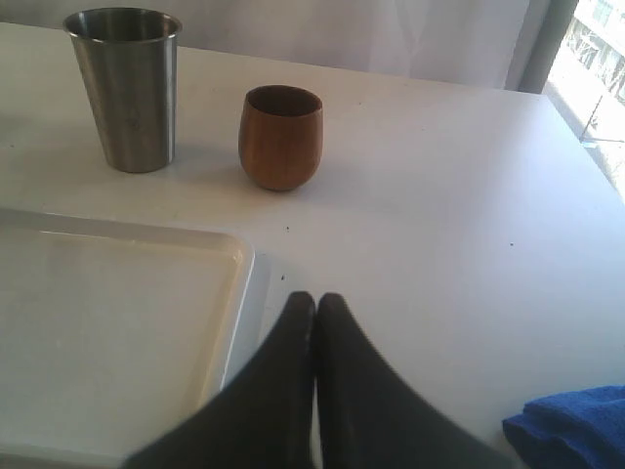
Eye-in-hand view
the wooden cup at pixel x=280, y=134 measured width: 7.1 cm.
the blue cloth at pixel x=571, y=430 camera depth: 24.0 cm.
